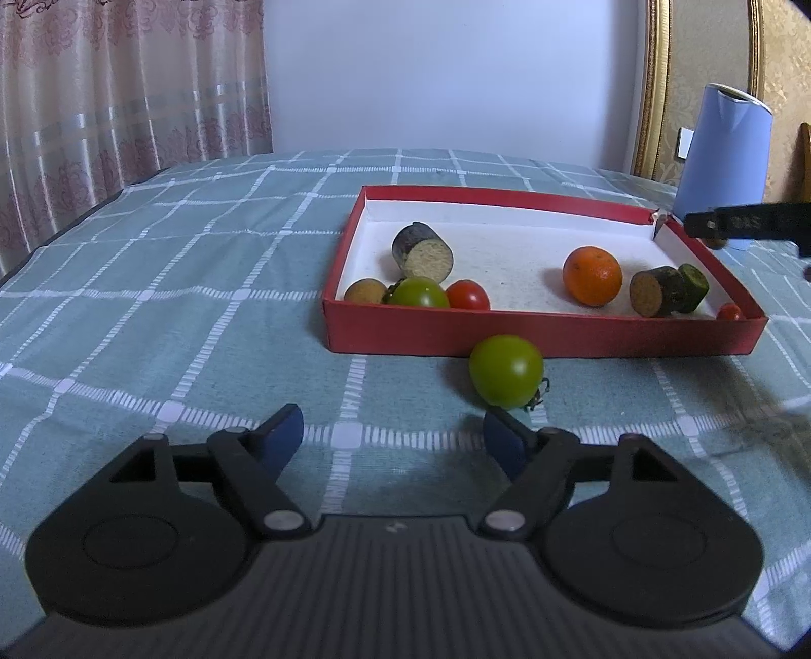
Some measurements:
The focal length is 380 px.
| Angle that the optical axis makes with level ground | 39° |
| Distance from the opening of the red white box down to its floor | 2.9 cm |
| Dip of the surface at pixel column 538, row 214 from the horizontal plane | 67° |
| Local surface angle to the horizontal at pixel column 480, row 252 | 1° |
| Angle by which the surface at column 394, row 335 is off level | 87° |
